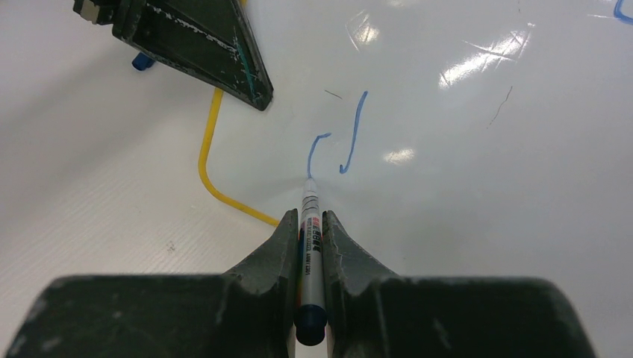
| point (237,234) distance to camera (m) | 0.26 |
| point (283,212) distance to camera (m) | 0.24 |
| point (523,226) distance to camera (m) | 0.20 |
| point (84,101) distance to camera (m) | 0.28 |
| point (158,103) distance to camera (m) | 0.29 |
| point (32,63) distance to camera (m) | 0.29 |
